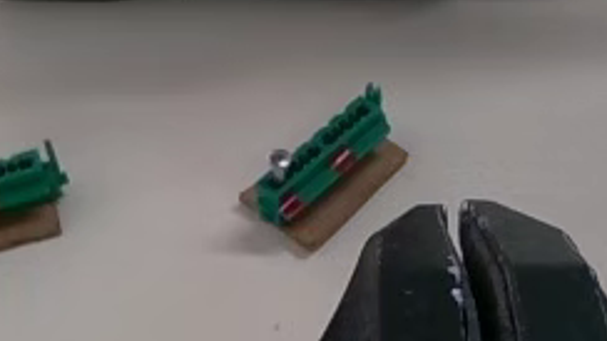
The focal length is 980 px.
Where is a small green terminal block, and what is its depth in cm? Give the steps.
Pixel: (299, 175)
Edges: (260, 207), (381, 104)
Size in pixels = √((381 − 260)² + (207 − 104)²) = 159 px
Physical size ≈ 4.5 cm
Depth = focal length × physical size ÷ size in pixels = 980 × 4.5 ÷ 159 = 27.7 cm
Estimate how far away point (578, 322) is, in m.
0.07
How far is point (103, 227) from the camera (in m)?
0.27
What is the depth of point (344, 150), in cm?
27.4
